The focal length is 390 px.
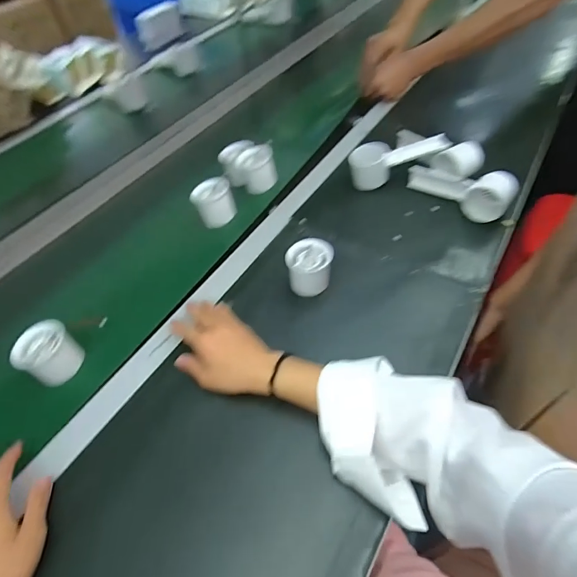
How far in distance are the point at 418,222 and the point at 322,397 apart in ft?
1.19

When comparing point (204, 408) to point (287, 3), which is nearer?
point (204, 408)

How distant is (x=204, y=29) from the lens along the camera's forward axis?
1.33 meters

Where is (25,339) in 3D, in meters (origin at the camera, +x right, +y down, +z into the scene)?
(-0.315, 0.060, 0.462)

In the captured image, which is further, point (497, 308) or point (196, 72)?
point (196, 72)

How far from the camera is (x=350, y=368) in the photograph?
1.295 ft

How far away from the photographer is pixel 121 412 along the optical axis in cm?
44.4

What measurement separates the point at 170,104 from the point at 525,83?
40.50 inches

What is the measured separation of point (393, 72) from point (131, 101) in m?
0.62

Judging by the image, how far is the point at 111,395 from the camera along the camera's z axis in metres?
0.46

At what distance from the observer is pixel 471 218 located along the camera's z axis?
1.953 ft

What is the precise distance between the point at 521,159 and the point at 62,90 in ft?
3.83

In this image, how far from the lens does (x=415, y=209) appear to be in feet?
2.08

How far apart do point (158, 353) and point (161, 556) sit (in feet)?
0.71

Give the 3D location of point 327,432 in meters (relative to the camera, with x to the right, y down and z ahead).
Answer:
(0.038, 0.139, 0.373)

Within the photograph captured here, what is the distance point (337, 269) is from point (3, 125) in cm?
98.0

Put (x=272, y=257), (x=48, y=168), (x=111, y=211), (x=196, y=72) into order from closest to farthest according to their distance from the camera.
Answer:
(x=272, y=257) → (x=111, y=211) → (x=48, y=168) → (x=196, y=72)

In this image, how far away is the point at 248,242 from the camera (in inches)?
23.97

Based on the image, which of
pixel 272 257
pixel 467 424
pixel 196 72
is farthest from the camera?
pixel 196 72

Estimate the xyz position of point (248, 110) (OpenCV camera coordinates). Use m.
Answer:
(-0.147, -0.655, 1.422)

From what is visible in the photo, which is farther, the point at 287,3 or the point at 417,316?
the point at 287,3

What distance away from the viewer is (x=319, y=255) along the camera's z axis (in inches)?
20.22

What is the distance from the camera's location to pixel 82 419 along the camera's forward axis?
44.1 centimetres
